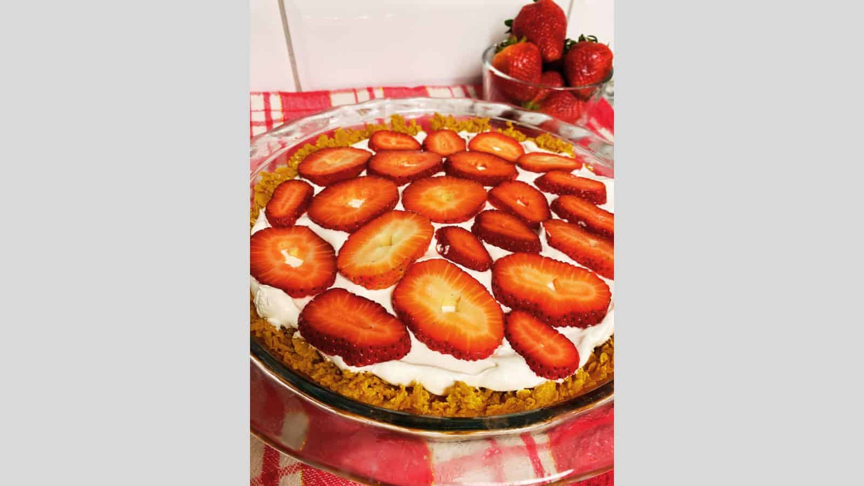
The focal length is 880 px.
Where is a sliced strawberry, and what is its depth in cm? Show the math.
Pixel: (551, 290)
Edges: (492, 271), (608, 307)
Span in the image = √((608 - 492)² + (307 - 271)²) = 121 px
Actual span ≈ 6.7 cm
Depth = focal length × actual span / span in the image = 880 × 6.7 / 121 = 48.7 cm
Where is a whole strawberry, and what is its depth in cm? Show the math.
Pixel: (518, 69)
Edges: (514, 37), (518, 102)
Span in the image = √((518 - 514)² + (102 - 37)²) = 65 px
Actual span ≈ 4.7 cm
Depth = focal length × actual span / span in the image = 880 × 4.7 / 65 = 63.6 cm
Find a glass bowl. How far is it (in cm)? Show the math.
Pixel: (405, 432)
Edges: (371, 100), (452, 481)
Span in the image = √((452 - 371)² + (481 - 100)²) = 390 px
Actual span ≈ 19.3 cm
Depth = focal length × actual span / span in the image = 880 × 19.3 / 390 = 43.5 cm
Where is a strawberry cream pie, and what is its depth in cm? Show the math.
Pixel: (436, 268)
Edges: (250, 245), (613, 286)
Span in the image = √((613 - 250)² + (286 - 245)²) = 365 px
Actual span ≈ 20.3 cm
Depth = focal length × actual span / span in the image = 880 × 20.3 / 365 = 48.9 cm
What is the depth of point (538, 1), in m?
0.517
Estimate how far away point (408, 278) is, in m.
0.478
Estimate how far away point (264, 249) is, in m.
0.502
